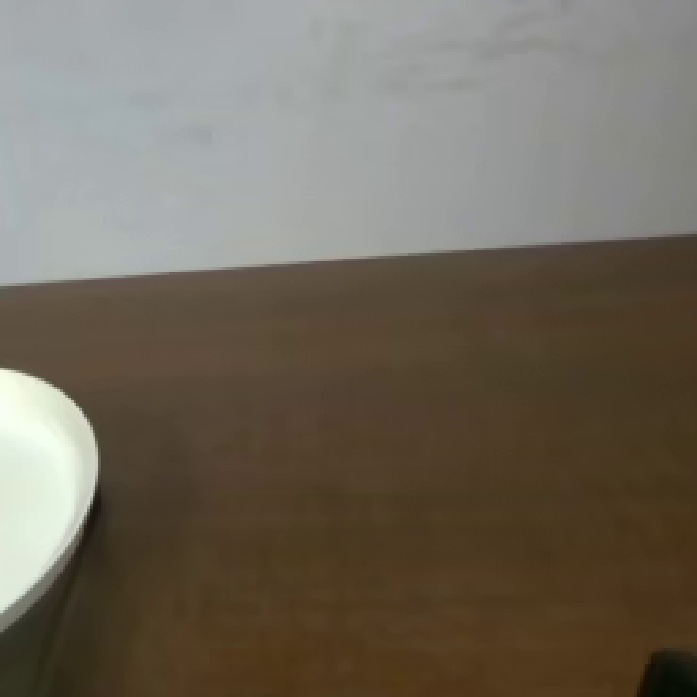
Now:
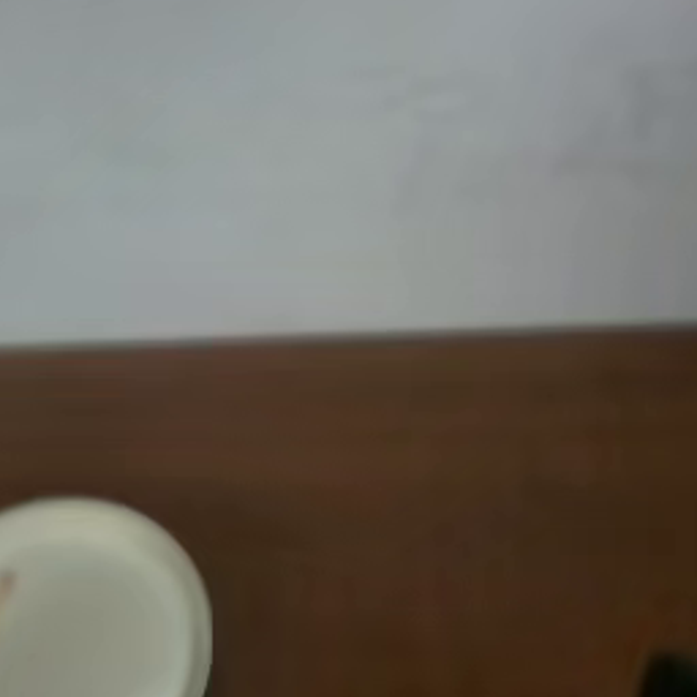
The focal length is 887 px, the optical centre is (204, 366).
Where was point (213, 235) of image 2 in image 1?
[130, 144]
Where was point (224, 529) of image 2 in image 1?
[128, 414]
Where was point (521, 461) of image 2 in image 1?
[463, 346]
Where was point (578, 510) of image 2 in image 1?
[529, 379]
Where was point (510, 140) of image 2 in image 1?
[435, 23]
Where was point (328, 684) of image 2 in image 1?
[241, 536]
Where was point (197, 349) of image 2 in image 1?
[113, 284]
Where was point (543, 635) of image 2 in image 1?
[496, 480]
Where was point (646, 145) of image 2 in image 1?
[573, 27]
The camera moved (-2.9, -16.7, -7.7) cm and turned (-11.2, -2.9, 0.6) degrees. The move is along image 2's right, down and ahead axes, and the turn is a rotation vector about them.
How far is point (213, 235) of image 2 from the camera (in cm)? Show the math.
Same point in image 1: (130, 144)
Lens distortion: small
Without the rotation = (130, 144) rotated by (11.2, 2.9, -0.6) degrees = (168, -51)
Shift in y = -51 - 235 = -286 px
Pixels from centre = -51 - 366 = -417 px
Depth = (focal length * move down - pixels from centre * move ahead) / shift = (887 * (-16.7) - (-417) * (-7.7)) / (-286) = (-14812.9 - 3210.9) / (-286) = -18023.8 / (-286) = 63.0 cm
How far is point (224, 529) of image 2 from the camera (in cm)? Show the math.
Same point in image 1: (128, 414)
Lens distortion: small
Without the rotation = (128, 414) rotated by (11.2, 2.9, -0.6) degrees = (172, 240)
Shift in y = 240 - 529 = -289 px
Pixels from centre = 240 - 366 = -126 px
Depth = (focal length * move down - pixels from centre * move ahead) / shift = (887 * (-16.7) - (-126) * (-7.7)) / (-289) = (-14812.9 - 970.2) / (-289) = -15783.1 / (-289) = 54.6 cm
